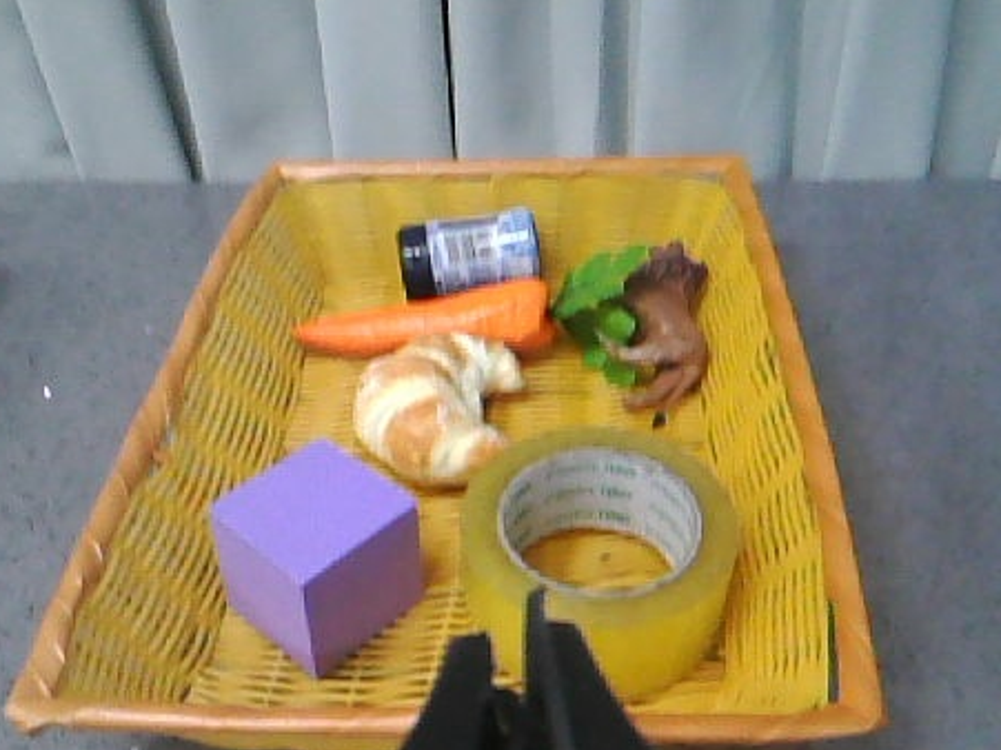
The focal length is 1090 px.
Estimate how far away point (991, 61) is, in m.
0.730
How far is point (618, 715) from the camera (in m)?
0.090
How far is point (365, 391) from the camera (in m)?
0.522
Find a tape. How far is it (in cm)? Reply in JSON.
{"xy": [629, 484], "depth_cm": 46.9}
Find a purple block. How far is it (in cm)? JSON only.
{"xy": [318, 535], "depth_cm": 41.4}
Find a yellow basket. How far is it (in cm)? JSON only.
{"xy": [140, 642], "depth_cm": 41.8}
